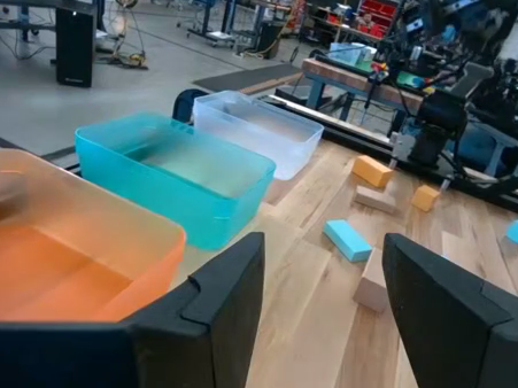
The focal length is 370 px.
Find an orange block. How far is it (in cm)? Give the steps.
Pixel: (369, 168)
Edge pixels: (354, 161), (388, 181)
Apparent size = √((388 - 354)² + (181 - 161)²) = 39 px
Real size ≈ 6.8 cm
Distance from the camera = focal length × real size / apparent size = 370 × 6.8 / 39 = 64.5 cm
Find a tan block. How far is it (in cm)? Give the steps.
Pixel: (369, 196)
Edge pixels: (356, 193), (395, 206)
Apparent size = √((395 - 356)² + (206 - 193)²) = 41 px
Real size ≈ 6.2 cm
Distance from the camera = focal length × real size / apparent size = 370 × 6.2 / 41 = 56.0 cm
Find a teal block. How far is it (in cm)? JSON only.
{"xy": [348, 241], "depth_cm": 42.8}
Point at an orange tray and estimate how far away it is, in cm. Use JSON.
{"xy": [47, 251], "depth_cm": 30.8}
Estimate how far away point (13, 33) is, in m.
3.760
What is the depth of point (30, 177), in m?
0.311
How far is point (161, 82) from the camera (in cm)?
380.1
